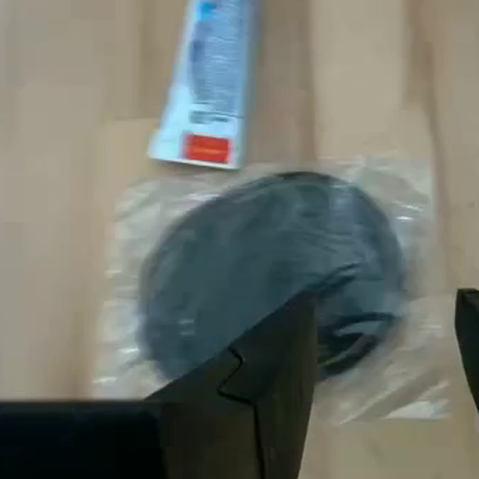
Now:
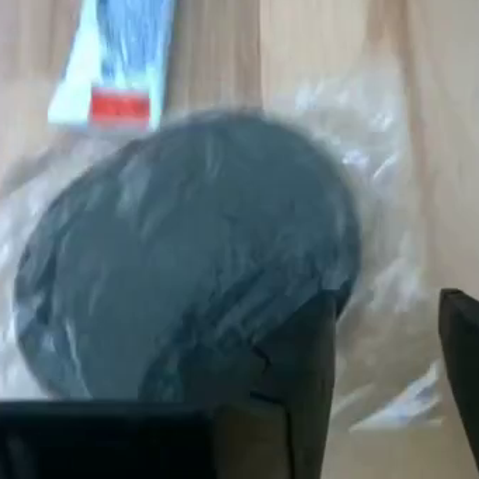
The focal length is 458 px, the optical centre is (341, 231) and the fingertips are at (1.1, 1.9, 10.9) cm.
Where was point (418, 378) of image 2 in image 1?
[438, 376]
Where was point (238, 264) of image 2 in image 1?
[309, 282]
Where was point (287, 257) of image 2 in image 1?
[344, 281]
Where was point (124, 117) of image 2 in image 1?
[211, 158]
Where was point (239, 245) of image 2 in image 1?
[308, 270]
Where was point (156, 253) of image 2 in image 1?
[247, 276]
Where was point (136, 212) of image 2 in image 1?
[232, 242]
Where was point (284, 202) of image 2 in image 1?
[344, 238]
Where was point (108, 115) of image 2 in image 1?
[197, 156]
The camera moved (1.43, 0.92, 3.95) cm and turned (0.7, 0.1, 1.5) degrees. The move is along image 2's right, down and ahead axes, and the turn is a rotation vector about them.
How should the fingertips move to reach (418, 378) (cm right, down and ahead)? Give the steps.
In image 1: (438, 376)
Lens distortion: small
Corrected for the turn = (438, 376) rotated by (-0.7, -0.1, -1.5) degrees = (441, 380)
Shift in x = 441 - 418 = 23 px
Pixels from centre = 441 - 341 = 100 px
Depth = (focal length × move right - pixels from centre × move ahead) / shift = (458 × 1.43 - 100 × 3.95) / 23 = (654.94 - 395) / 23 = 259.94 / 23 = 11.3 cm
Right of the camera = (x - centre x) × depth / focal length = (418 - 341) × 11.3 / 458 = 1.9 cm
Down from the camera = (y - centre y) × depth / focal length = (378 - 231) × 11.3 / 458 = 3.6 cm
From the fingertips = (right, down, depth) - fingertips = (1.9, 3.6, 11.3) - (1.1, 1.9, 10.9) = (0.8, 1.7, 0.4) cm
Between the fingers? no
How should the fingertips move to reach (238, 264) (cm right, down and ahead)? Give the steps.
In image 1: (309, 282)
Lens distortion: small
Corrected for the turn = (309, 282) rotated by (-0.7, -0.1, -1.5) degrees = (310, 289)
Shift in x = 310 - 238 = 72 px
Pixels from centre = 310 - 341 = -31 px
Depth = (focal length × move right - pixels from centre × move ahead) / shift = (458 × 1.43 - (-31) × 3.95) / 72 = (654.94 - (-122.45)) / 72 = 777.39 / 72 = 10.8 cm
Right of the camera = (x - centre x) × depth / focal length = (238 - 341) × 10.8 / 458 = -2.4 cm
Down from the camera = (y - centre y) × depth / focal length = (264 - 231) × 10.8 / 458 = 0.8 cm
From the fingertips = (right, down, depth) - fingertips = (-2.4, 0.8, 10.8) - (1.1, 1.9, 10.9) = (-3.5, -1.1, -0.1) cm
Between the fingers? maybe
